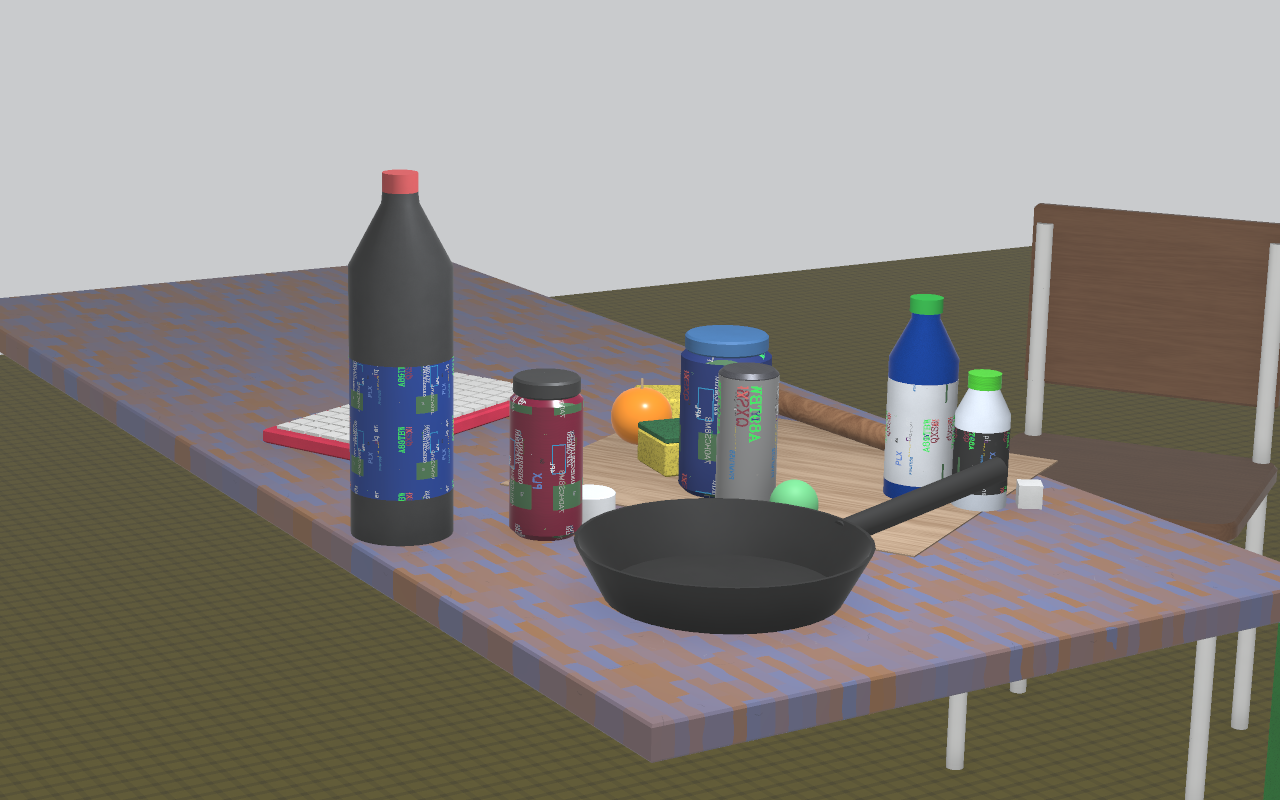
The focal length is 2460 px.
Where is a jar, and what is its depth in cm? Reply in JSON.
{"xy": [546, 454], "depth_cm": 207.1}
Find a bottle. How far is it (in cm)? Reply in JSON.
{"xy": [400, 374], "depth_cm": 203.8}
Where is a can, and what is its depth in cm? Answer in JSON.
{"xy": [747, 431], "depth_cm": 212.9}
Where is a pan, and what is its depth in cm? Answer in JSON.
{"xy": [747, 556], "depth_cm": 205.1}
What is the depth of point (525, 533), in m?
2.092
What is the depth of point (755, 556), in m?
2.051
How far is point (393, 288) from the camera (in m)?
2.020
